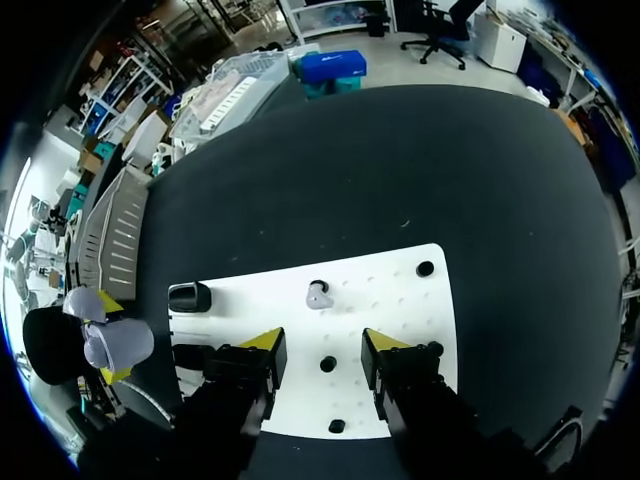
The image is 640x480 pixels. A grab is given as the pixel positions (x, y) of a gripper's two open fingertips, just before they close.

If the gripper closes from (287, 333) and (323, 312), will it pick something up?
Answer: No

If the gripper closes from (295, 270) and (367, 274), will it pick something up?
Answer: No

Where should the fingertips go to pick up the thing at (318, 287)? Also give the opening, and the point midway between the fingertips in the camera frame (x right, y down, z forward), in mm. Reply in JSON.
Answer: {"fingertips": [[300, 317], [348, 276]], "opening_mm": 48, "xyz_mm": [0, 35, 153]}

